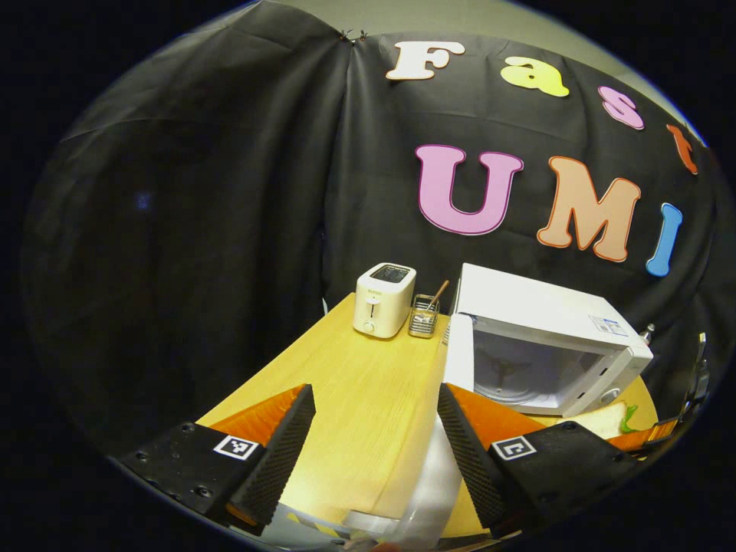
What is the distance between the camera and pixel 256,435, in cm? 7.3 cm
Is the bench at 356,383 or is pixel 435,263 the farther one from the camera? pixel 435,263
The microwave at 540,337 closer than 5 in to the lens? nope
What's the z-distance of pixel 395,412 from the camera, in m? 0.394 m
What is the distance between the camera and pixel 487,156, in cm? 58.3 cm
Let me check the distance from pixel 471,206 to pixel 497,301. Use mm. 437 mm
